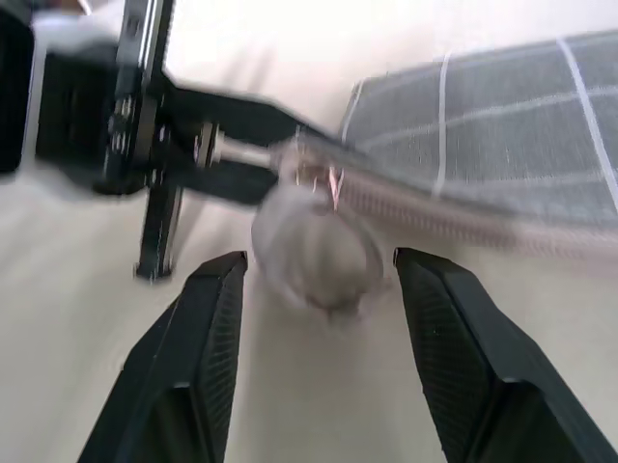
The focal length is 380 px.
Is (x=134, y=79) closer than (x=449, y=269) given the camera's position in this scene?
No

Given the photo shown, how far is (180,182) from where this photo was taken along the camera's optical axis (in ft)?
0.430

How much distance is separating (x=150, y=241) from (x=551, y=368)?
5.03 inches

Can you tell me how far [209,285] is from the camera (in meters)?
0.074

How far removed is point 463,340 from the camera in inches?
2.50

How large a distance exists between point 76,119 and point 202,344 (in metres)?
0.091

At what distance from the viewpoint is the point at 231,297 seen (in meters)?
0.081

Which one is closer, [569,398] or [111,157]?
[569,398]

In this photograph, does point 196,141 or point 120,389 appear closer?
point 120,389

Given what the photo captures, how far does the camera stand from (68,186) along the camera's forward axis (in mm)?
118

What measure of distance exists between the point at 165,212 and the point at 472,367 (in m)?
0.110

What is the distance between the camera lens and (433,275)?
77 millimetres

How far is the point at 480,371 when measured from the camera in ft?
0.193

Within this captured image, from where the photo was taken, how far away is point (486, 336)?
62 mm

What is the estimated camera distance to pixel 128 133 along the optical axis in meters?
0.122

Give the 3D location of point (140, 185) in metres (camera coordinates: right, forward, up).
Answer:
(-0.055, 0.127, 0.015)

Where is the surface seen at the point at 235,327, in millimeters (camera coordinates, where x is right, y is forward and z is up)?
(-15, 85, -22)

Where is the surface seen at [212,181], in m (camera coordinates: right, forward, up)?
(-0.032, 0.132, 0.017)

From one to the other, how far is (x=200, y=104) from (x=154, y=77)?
0.016m

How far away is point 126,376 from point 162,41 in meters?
0.096

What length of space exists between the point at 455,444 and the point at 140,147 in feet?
0.399
